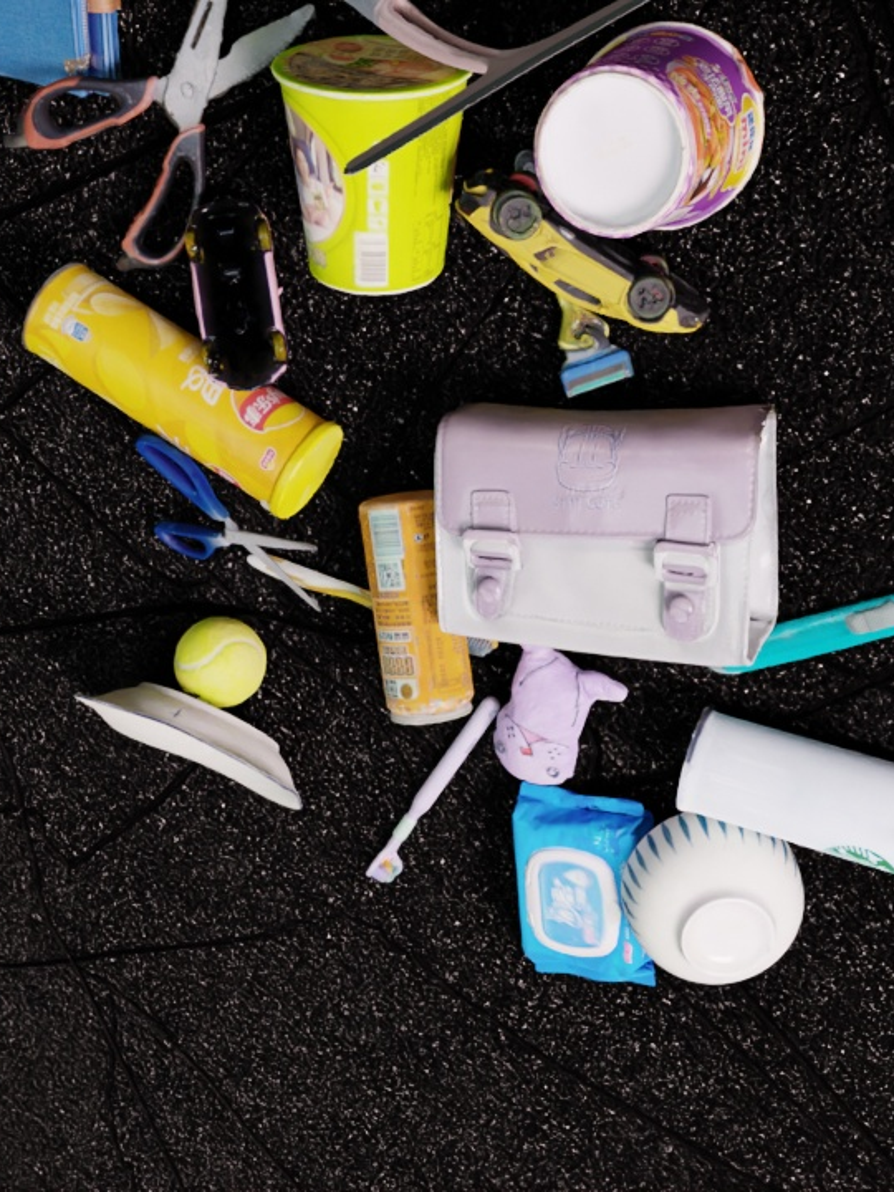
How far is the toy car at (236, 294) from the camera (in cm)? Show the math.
Edge pixels: (220, 198), (251, 390)
Real span across the view ~ 12.3 cm
Span in pixels = sqrt((251 - 220)**2 + (390 - 198)**2) = 194 px
Focal length ~ 1520 px
Distance = focal length * real span / span in pixels = 1520 * 12.3 / 194 = 96.4 cm
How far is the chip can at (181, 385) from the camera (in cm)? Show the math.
Edge pixels: (39, 291), (324, 482)
Real span across the view ~ 22.6 cm
Span in pixels = sqrt((324 - 39)**2 + (482 - 291)**2) = 343 px
Distance = focal length * real span / span in pixels = 1520 * 22.6 / 343 = 100.2 cm
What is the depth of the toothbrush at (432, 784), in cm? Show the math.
Edge pixels: (496, 698), (376, 882)
Real span across the view ~ 15.6 cm
Span in pixels = sqrt((496 - 376)**2 + (882 - 698)**2) = 220 px
Distance = focal length * real span / span in pixels = 1520 * 15.6 / 220 = 107.8 cm
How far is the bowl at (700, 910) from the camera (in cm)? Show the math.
Edge pixels: (621, 899), (803, 899)
Real span across the view ~ 11.6 cm
Span in pixels = 803 - 621 = 182 px
Distance = focal length * real span / span in pixels = 1520 * 11.6 / 182 = 96.9 cm
